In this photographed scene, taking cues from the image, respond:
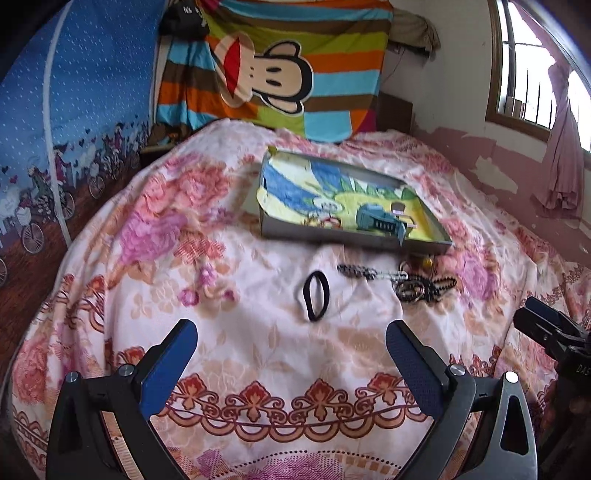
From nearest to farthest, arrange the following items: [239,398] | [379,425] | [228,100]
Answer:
1. [379,425]
2. [239,398]
3. [228,100]

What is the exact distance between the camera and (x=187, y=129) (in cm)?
102.3

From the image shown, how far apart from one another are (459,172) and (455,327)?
3.933 ft

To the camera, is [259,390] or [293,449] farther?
[259,390]

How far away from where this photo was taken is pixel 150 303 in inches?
7.02

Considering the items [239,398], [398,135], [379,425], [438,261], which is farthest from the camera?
[398,135]

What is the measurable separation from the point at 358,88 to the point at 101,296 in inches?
65.93

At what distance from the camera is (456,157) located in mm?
1147

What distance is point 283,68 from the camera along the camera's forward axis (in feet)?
3.79

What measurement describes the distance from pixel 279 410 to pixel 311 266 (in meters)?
0.17

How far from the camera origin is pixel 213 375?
155mm

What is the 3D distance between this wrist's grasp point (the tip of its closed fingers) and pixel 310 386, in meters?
0.07

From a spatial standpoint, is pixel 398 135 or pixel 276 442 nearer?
pixel 276 442

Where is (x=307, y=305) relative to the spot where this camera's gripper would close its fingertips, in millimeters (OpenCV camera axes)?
(16, 13, 96)

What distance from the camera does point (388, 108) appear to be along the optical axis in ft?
4.82

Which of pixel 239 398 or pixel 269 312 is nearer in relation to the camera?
pixel 239 398

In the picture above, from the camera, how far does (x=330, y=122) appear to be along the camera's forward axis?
1196mm

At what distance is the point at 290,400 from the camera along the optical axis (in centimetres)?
14.5

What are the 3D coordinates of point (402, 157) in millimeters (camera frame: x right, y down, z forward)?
(661, -602, 1155)

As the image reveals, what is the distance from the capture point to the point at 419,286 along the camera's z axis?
297 millimetres

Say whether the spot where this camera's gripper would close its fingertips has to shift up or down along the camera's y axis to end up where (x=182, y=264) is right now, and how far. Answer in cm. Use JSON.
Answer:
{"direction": "up", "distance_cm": 2.7}

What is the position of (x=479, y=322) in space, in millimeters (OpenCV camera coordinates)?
(267, 93, 232)

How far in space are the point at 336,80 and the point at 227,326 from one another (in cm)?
164.2

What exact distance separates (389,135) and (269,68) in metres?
0.96

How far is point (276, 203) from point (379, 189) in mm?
283

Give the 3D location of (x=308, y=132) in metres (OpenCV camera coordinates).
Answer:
(0.096, -0.719, 1.170)

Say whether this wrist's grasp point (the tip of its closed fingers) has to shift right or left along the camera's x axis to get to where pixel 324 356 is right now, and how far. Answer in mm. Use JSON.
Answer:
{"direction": "right", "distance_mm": 25}
